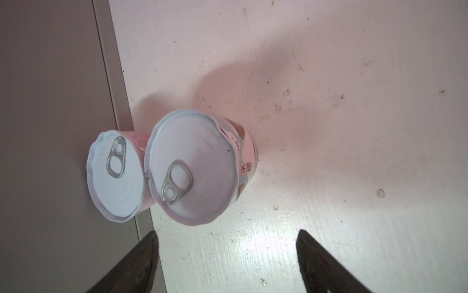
1. What is the depth gap between the gripper fingertips and the pink-labelled can at (117, 183), along the approach direction only?
Options: 2cm | 5cm
5cm
2. For alignment with the pink-labelled can at (117, 183), what lateral step should the arm take?
Options: left by 9cm | right by 9cm
left by 9cm
